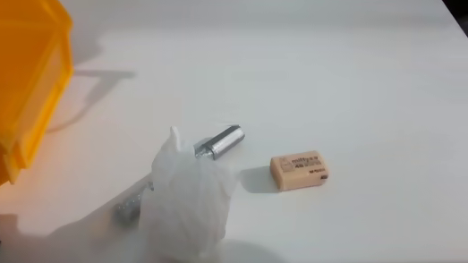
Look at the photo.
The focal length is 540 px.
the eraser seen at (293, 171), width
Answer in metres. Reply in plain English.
The breadth of the eraser seen at (293, 171) is about 0.022m.
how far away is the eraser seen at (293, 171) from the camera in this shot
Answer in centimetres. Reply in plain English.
The eraser seen at (293, 171) sits 34.7cm from the camera.
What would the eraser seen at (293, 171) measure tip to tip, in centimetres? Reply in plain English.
The object referred to as the eraser seen at (293, 171) is roughly 3.4cm long.
